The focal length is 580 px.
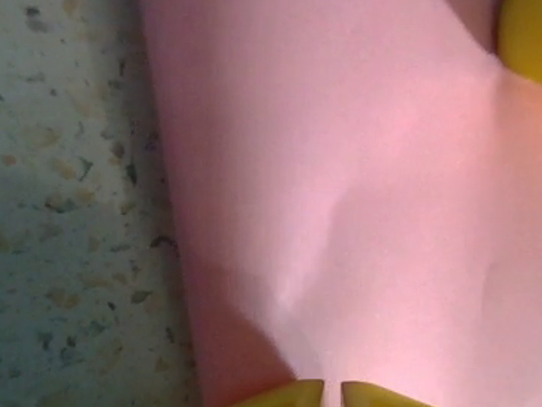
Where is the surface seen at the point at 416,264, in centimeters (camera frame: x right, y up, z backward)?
(2.9, -1.2, -11.1)

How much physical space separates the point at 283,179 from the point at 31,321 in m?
0.044

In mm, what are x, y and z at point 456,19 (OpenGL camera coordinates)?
(37, 37, -113)

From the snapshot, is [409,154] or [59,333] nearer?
[59,333]

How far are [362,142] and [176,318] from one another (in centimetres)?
4.5

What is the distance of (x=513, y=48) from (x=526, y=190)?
0.031 metres

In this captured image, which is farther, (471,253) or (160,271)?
(471,253)

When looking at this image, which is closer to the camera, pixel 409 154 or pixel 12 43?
pixel 12 43

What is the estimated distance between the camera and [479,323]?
117 mm

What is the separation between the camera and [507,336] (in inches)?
4.74

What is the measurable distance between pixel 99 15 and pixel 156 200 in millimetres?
29

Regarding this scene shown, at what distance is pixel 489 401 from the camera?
0.391ft

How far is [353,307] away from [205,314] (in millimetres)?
28

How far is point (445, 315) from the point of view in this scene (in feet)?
0.372

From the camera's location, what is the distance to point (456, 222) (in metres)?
0.114

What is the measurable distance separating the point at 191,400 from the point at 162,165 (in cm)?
3.8

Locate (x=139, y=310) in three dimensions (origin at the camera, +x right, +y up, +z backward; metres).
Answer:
(-0.020, -0.016, -0.090)

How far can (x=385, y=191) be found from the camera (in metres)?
0.107

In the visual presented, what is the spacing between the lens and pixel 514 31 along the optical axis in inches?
4.32

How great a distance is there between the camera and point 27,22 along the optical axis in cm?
8.3

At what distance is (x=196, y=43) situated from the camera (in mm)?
92
